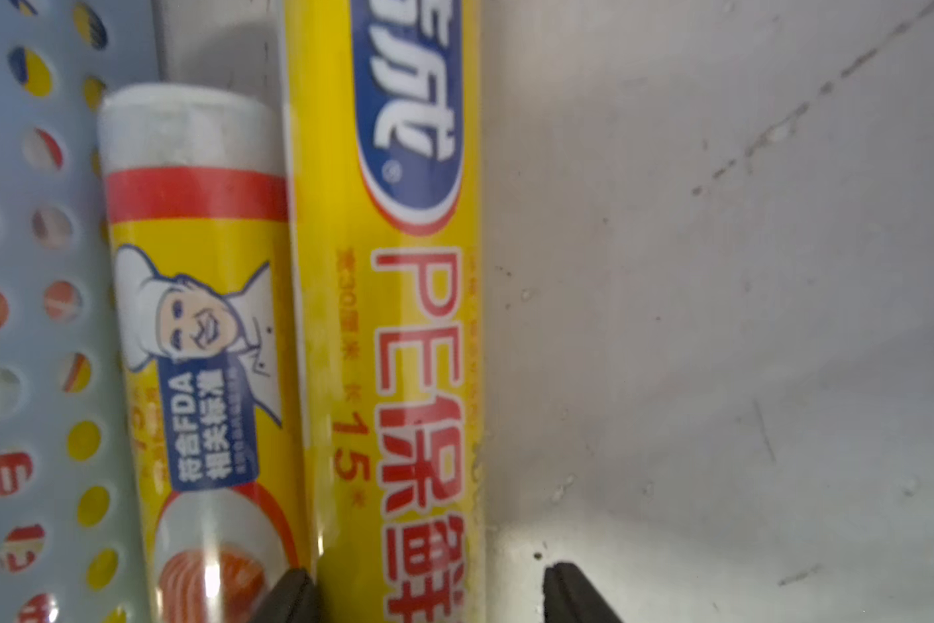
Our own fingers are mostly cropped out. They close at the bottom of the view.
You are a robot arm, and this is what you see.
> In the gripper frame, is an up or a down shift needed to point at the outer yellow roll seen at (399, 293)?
up
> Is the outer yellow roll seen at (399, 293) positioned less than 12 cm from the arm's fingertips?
yes
